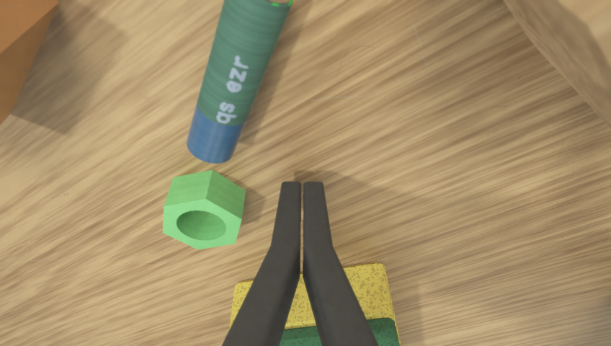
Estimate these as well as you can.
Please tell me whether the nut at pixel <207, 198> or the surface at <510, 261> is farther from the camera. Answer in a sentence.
Measured from the camera, the farther of the nut at pixel <207, 198> and the surface at <510, 261> is the surface at <510, 261>.

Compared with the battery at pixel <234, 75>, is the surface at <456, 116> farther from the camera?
Yes.

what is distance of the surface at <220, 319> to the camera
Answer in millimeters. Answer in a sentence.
The distance between the lens and the surface at <220, 319> is 215 millimeters.

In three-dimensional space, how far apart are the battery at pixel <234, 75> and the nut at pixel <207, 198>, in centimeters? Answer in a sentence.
The actual distance between the battery at pixel <234, 75> and the nut at pixel <207, 198> is close to 4.8 centimeters.

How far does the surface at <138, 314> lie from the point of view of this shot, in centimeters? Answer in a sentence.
The camera is separated from the surface at <138, 314> by 21.0 centimeters.

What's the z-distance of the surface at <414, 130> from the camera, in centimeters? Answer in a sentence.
From the lens, the surface at <414, 130> is about 12.1 centimeters away.

